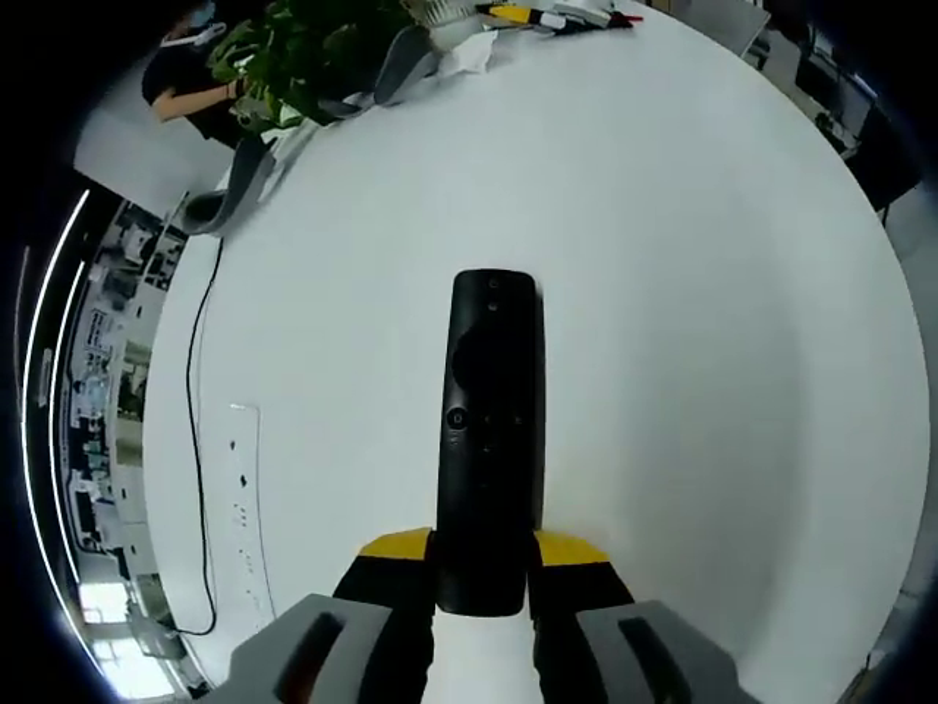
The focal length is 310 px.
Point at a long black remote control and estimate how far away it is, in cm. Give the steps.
Location: (490, 433)
Opposite edges: (442, 440), (537, 446)
Span in the image = √((537 − 442)² + (446 − 440)²) = 95 px
True span ≈ 3.8 cm
Distance from the camera = focal length × true span / span in the image = 310 × 3.8 / 95 = 12.4 cm
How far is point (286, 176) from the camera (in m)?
0.268
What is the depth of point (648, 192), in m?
0.138
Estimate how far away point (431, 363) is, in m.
0.155
